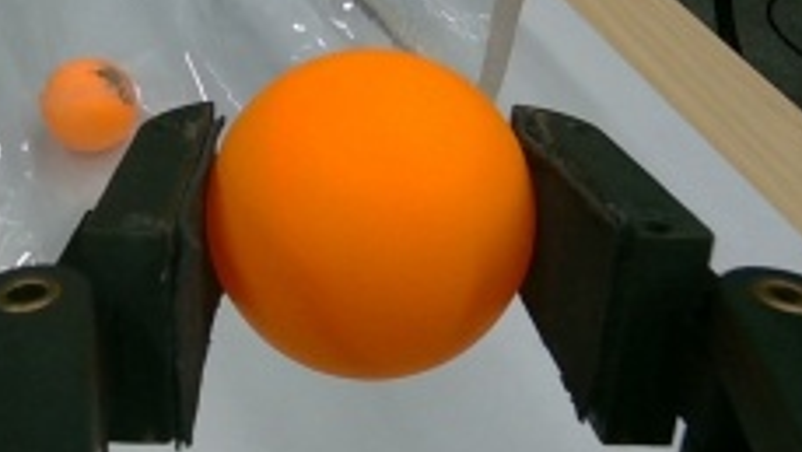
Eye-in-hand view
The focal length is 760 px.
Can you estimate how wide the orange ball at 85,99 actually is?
38 mm.
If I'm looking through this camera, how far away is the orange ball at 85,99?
313 mm.
